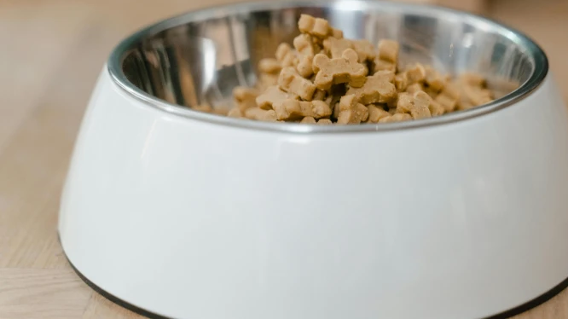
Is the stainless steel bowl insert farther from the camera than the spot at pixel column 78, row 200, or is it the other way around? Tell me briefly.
Probably the stainless steel bowl insert.
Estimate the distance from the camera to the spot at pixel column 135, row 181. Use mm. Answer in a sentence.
It's about 349 mm away.
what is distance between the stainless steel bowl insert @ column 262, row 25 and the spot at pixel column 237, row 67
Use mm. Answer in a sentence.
I get 18 mm.
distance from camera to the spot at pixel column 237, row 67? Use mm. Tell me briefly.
Looks like 450 mm.
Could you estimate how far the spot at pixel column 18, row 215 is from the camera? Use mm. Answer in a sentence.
The camera is 414 mm from the spot at pixel column 18, row 215.
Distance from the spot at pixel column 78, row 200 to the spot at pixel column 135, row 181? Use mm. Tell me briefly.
Best guess: 29 mm.
